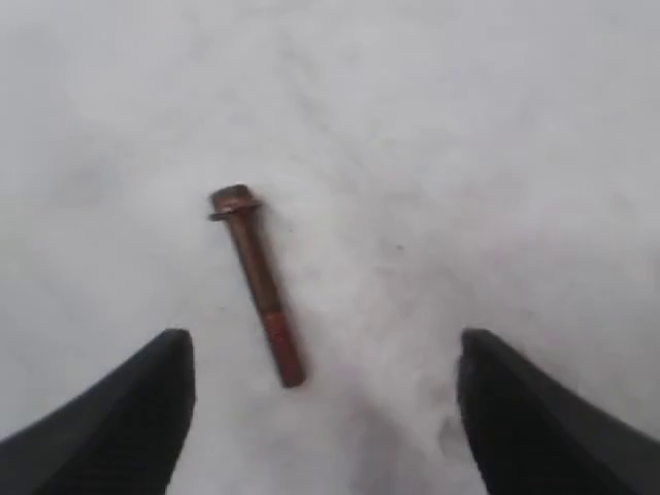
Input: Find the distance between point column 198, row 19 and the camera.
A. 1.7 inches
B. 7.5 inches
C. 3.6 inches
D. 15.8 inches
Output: B
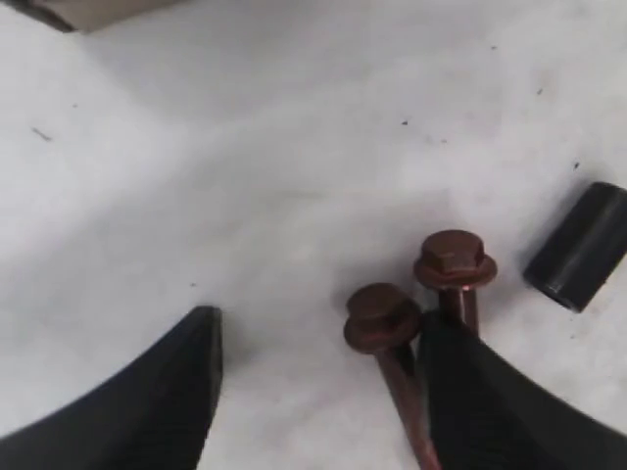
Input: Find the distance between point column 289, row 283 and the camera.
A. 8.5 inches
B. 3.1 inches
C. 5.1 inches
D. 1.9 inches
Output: C
